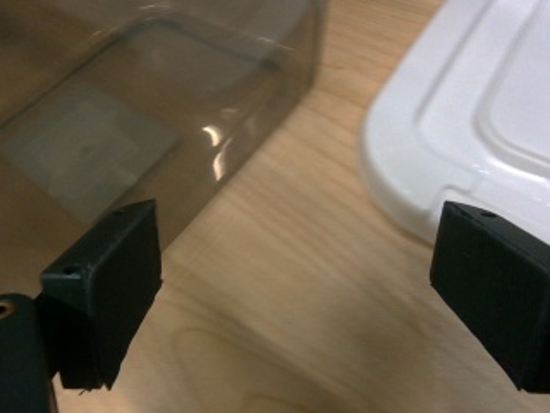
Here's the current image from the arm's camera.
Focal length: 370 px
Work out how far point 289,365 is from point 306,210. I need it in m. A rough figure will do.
Approx. 0.05m.
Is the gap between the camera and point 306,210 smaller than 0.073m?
No.
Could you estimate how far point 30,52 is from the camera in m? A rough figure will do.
Approx. 0.20m.
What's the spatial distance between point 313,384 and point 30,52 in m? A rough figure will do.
Approx. 0.23m.
